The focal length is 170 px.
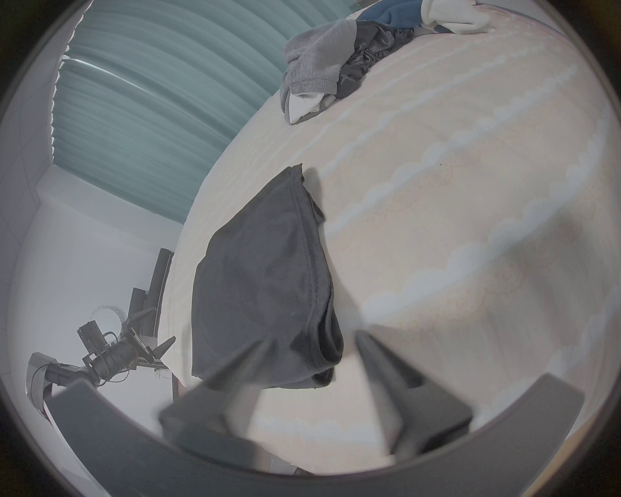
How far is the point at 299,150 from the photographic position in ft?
0.761

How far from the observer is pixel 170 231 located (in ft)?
6.680

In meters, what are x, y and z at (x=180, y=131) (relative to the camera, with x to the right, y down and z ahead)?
(-1.212, -1.105, 1.124)

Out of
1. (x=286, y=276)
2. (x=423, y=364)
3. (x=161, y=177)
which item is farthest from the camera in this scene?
(x=161, y=177)

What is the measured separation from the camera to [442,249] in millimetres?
81

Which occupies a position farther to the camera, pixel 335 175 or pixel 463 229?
pixel 335 175

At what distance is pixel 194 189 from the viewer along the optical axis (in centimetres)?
174.2

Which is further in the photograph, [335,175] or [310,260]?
[335,175]

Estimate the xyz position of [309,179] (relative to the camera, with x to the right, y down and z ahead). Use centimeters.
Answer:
(0.0, -8.1, 18.8)

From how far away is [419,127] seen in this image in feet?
0.364

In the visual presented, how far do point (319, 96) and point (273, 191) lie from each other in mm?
184

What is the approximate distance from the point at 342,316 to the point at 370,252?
4.8 centimetres

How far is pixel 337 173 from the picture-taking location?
0.159m

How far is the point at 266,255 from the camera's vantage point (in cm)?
16.6

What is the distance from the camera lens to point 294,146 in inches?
9.84

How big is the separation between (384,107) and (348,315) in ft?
0.715

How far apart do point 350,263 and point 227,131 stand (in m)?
1.773

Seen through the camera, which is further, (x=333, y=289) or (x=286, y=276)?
(x=286, y=276)

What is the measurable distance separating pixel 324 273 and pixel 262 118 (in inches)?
31.13

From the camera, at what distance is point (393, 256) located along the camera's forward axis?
99 millimetres

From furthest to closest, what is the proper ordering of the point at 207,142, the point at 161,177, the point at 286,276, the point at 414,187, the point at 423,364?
the point at 161,177, the point at 207,142, the point at 286,276, the point at 414,187, the point at 423,364

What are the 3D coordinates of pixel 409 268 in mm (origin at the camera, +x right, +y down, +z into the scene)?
(59, 11, 90)

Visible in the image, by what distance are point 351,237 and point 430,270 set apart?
0.060 meters
